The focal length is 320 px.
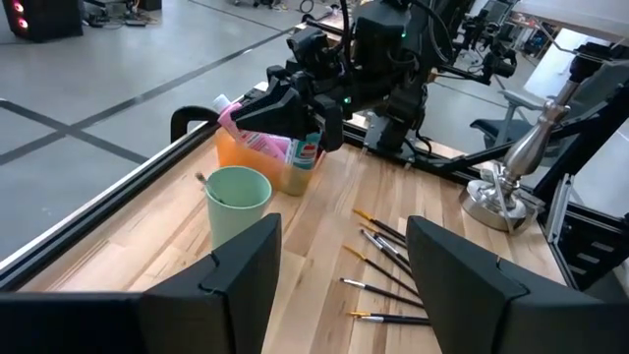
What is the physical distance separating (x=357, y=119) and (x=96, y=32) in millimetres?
3519

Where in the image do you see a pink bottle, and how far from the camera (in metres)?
(261,142), 0.562 metres

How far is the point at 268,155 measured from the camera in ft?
1.843

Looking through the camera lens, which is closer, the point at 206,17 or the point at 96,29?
the point at 96,29

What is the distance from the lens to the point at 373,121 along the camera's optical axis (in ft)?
2.509

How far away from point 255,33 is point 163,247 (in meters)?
4.801

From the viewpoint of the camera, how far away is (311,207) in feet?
1.851

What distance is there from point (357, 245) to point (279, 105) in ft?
0.883

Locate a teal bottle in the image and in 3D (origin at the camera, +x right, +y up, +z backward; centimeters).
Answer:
(307,158), at (-1.6, 3.5, -52.9)

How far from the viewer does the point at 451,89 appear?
4.015 metres

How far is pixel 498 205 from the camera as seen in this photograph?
652mm

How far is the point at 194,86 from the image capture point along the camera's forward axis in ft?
9.147

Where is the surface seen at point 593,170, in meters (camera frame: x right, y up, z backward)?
(2.459, 0.083, -2.801)

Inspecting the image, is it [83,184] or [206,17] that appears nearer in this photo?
[83,184]

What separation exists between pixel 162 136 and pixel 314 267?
1.930m

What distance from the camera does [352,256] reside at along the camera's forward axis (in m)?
0.498

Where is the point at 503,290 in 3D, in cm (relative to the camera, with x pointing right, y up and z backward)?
(3.6, -2.1, -6.0)

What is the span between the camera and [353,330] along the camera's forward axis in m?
0.398

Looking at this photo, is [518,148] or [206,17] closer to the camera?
[518,148]
